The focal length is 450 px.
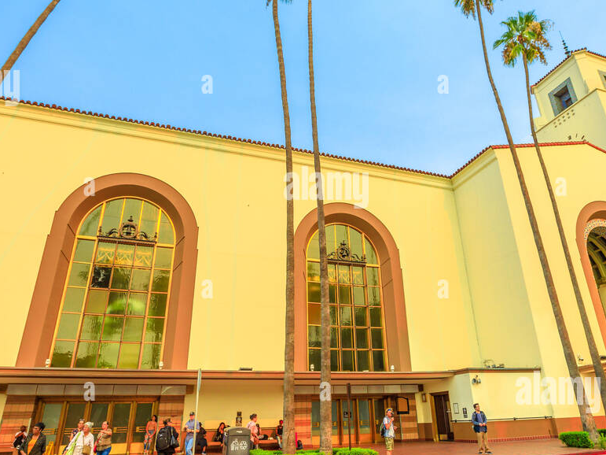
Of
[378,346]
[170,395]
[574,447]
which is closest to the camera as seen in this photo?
[574,447]

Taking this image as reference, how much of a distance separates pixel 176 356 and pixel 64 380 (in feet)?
13.6

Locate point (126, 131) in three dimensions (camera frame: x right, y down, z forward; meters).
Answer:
(-8.78, -4.77, 23.02)

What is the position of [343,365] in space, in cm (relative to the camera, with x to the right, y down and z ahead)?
(209, 692, 2258)

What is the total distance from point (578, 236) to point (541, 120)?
2214cm

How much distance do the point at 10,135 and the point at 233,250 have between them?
37.0ft

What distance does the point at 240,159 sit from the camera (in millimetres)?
24498

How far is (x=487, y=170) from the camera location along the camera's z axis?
2537 centimetres

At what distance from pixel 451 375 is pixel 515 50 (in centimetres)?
1617

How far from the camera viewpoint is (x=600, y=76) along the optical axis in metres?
36.8

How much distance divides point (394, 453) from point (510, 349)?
27.0ft

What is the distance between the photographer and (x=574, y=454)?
14.6 metres

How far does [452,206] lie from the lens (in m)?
28.1

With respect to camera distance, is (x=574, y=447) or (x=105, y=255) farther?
(x=105, y=255)

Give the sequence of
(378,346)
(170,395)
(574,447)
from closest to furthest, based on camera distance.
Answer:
(574,447) → (170,395) → (378,346)

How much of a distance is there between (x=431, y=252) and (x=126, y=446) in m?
18.0

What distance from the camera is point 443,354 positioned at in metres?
23.5

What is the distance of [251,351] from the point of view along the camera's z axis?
20831 millimetres

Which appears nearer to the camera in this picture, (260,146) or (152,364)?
(152,364)

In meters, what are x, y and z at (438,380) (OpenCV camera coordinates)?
(6.96, 7.79, 22.70)

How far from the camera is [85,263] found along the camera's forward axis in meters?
21.0

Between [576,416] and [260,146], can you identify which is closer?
[576,416]

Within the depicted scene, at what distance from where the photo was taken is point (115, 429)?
19149 millimetres
